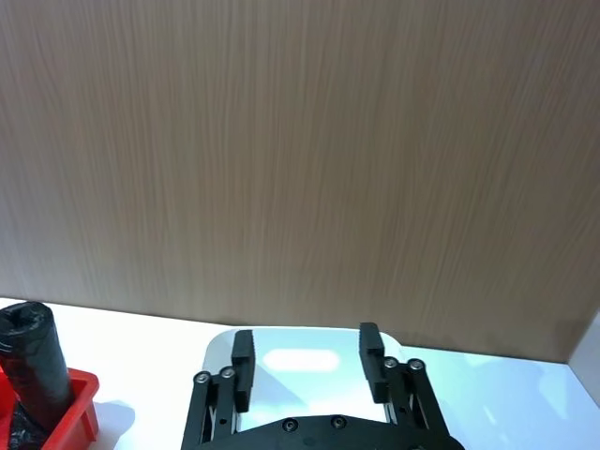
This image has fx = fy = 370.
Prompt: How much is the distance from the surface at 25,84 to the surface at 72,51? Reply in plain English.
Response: The segment joining the surface at 25,84 and the surface at 72,51 has a length of 7.2 centimeters.

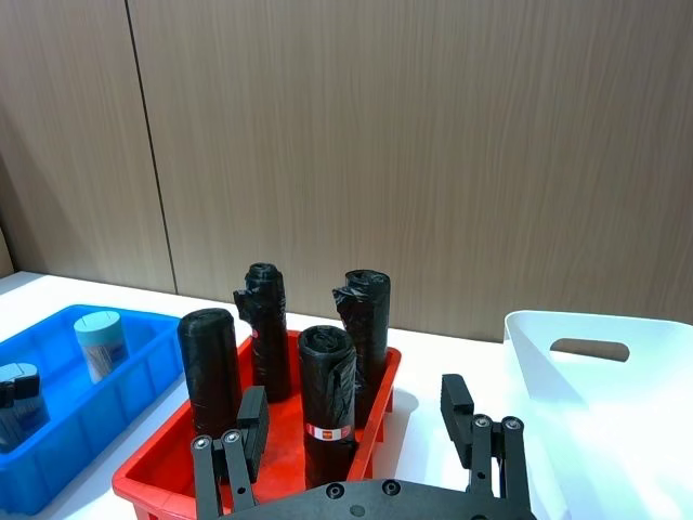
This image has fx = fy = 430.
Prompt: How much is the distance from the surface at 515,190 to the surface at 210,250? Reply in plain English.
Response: The segment joining the surface at 515,190 and the surface at 210,250 has a length of 47.7 centimeters.

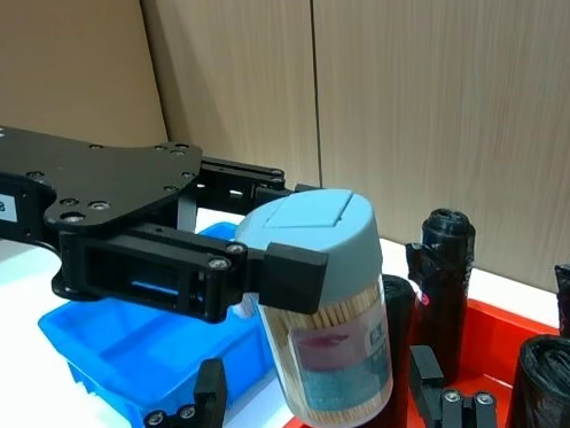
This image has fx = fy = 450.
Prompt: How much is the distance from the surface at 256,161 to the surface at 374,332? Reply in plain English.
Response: The segment joining the surface at 256,161 and the surface at 374,332 has a length of 64.4 centimeters.

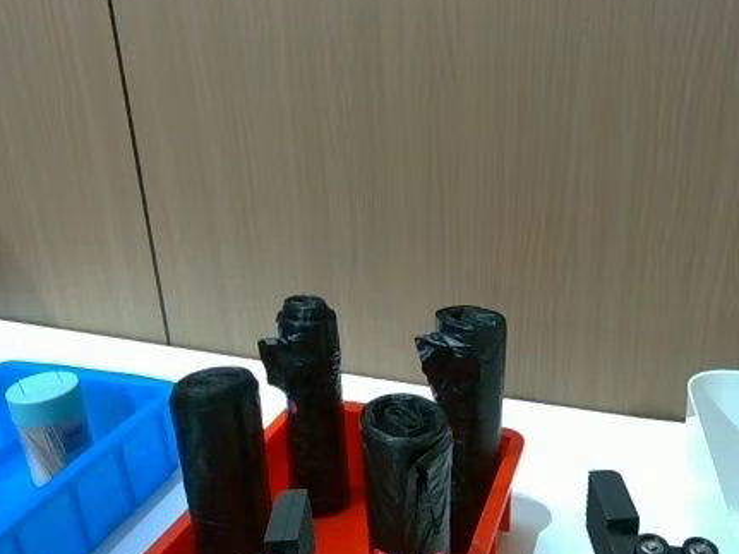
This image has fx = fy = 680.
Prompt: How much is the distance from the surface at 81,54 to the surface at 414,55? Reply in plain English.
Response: The segment joining the surface at 81,54 and the surface at 414,55 has a length of 35.0 centimeters.

